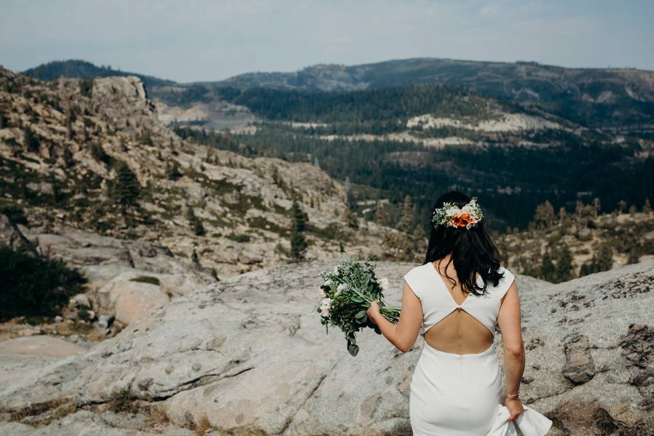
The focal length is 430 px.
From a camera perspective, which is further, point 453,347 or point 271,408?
point 271,408

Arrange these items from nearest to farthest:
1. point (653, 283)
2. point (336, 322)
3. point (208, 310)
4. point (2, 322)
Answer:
point (336, 322), point (653, 283), point (208, 310), point (2, 322)

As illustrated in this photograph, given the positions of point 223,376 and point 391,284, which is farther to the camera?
point 391,284

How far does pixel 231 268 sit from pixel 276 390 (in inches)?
2521

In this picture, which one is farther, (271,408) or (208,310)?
(208,310)

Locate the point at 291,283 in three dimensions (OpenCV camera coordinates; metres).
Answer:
(-1.55, 2.85, 18.69)

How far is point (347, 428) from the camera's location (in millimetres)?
9758

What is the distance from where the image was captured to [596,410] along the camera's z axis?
305 inches

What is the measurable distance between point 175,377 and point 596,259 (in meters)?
75.1

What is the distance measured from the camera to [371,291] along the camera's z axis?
7031 mm

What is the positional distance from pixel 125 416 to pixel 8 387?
6.94 m

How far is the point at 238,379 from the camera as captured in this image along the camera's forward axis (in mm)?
12281

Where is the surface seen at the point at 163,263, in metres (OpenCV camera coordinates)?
(-18.16, 5.04, 47.91)

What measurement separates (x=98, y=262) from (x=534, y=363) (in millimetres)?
43669

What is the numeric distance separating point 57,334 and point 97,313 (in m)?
2.94

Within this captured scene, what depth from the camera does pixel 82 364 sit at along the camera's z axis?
16.1 metres

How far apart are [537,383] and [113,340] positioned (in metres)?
15.2

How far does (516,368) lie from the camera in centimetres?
530

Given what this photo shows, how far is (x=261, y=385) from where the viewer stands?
11.7 metres

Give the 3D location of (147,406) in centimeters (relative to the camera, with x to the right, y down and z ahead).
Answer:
(-526, 552, 1260)

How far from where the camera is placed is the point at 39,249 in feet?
141

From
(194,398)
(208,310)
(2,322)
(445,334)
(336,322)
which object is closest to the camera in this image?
(445,334)

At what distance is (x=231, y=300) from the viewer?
55.2 ft
